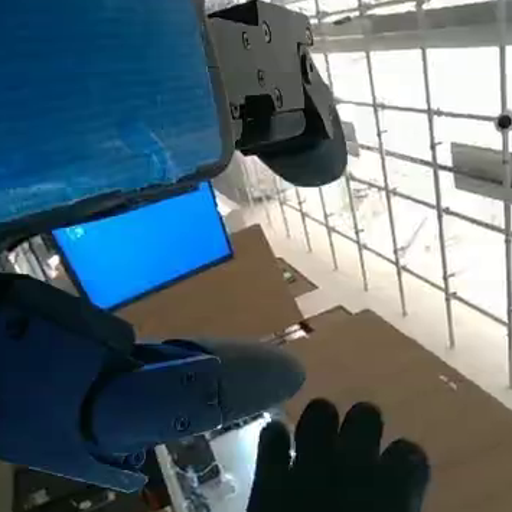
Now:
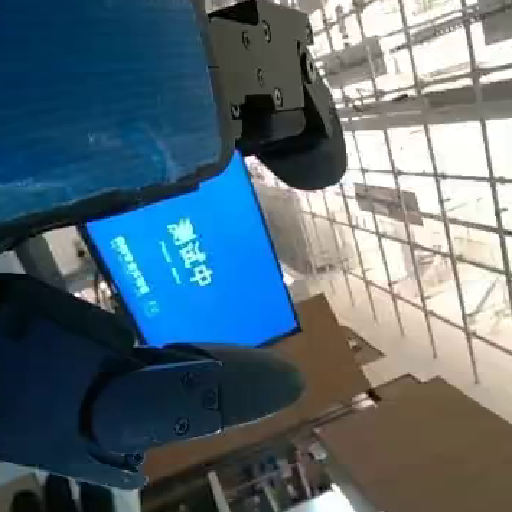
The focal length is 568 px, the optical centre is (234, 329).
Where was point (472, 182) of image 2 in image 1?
[410, 114]
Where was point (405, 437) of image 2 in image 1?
[335, 367]
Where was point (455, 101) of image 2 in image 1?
[397, 27]
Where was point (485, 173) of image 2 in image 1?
[423, 105]
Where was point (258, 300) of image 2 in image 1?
[190, 225]
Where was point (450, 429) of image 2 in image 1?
[378, 359]
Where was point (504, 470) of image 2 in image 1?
[425, 398]
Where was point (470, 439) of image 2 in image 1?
[396, 368]
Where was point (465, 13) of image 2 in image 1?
out of view
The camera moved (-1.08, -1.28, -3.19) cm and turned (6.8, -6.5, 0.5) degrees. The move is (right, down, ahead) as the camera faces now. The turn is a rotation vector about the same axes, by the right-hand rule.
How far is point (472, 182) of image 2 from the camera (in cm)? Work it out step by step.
Same point in image 1: (410, 114)
Lens distortion: small
With the camera's turn undone = (410, 114) rotated by (-6.8, 6.5, -0.5) degrees = (474, 179)
Disparity in y = 179 - 182 = -3 px, too small to triangulate
Estimated depth ~ 343.2 cm
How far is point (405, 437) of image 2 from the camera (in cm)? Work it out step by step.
Same point in image 1: (335, 367)
Lens distortion: small
With the camera's turn undone = (335, 367) rotated by (-6.8, 6.5, -0.5) degrees = (406, 436)
Disparity in x = 406 - 405 = 1 px, too small to triangulate
Estimated depth ~ 313.1 cm
